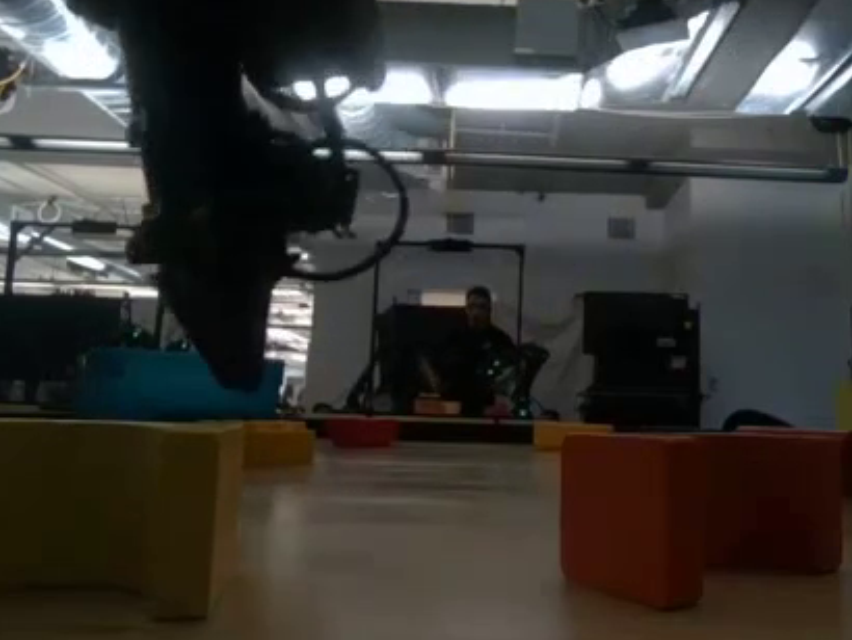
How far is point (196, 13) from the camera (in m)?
0.335
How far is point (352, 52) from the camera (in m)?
0.335
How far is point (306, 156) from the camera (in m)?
0.375
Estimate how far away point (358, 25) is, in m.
0.325
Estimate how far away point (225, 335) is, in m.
0.348
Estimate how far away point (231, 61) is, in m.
0.351
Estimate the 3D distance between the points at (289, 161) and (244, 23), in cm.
7.0
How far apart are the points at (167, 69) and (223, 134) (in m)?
0.038
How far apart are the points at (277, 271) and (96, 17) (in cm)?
16.1
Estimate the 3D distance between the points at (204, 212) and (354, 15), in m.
0.121
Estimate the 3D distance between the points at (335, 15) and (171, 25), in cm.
8.2
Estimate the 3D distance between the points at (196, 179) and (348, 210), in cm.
8.2
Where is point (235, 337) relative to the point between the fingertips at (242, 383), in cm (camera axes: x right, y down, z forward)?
0.7, -2.6, -2.7
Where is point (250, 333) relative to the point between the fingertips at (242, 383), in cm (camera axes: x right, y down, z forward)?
1.3, -2.8, -2.3
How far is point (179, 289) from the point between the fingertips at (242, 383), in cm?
6.2
